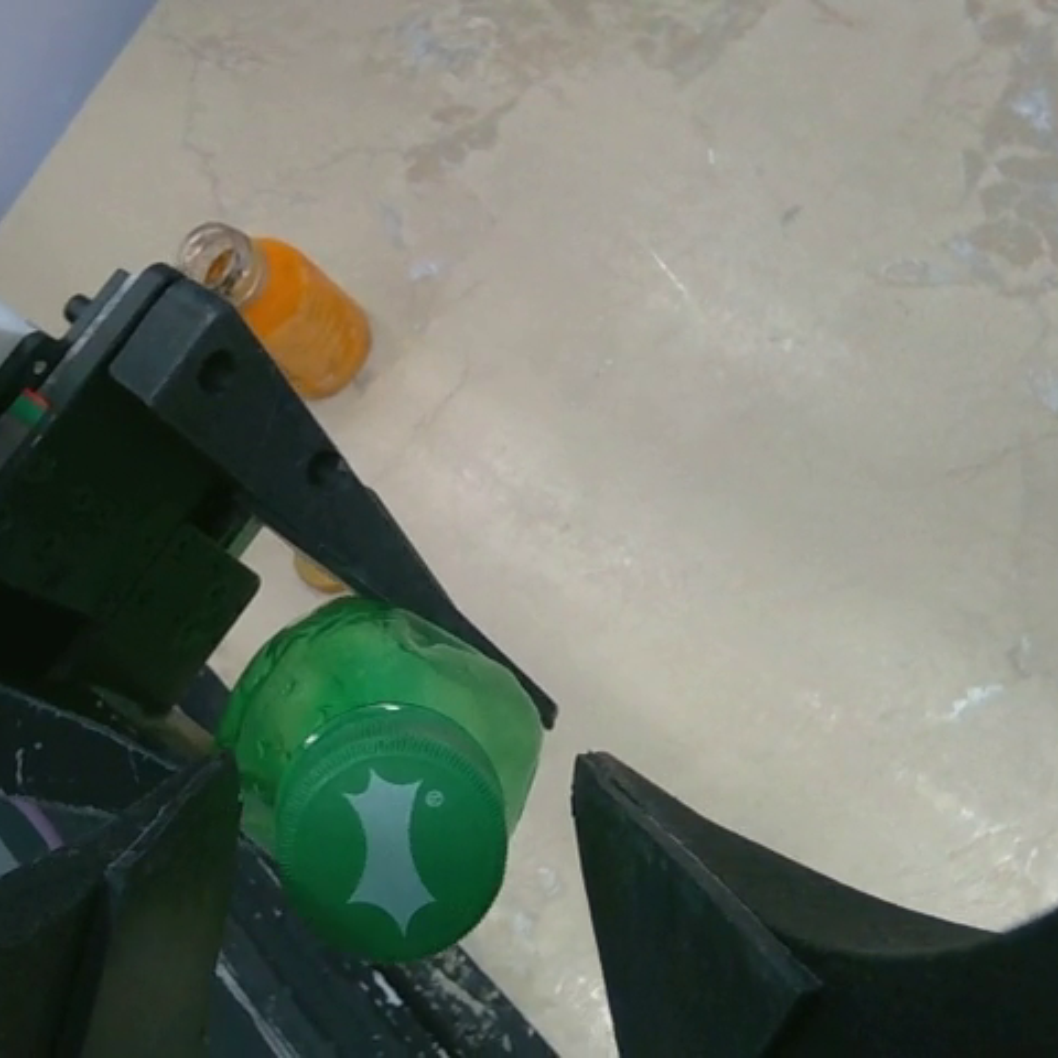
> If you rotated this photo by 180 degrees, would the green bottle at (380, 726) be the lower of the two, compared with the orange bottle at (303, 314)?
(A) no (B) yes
(A)
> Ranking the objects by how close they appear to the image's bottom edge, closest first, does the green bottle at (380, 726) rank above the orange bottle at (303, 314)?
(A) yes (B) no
(A)
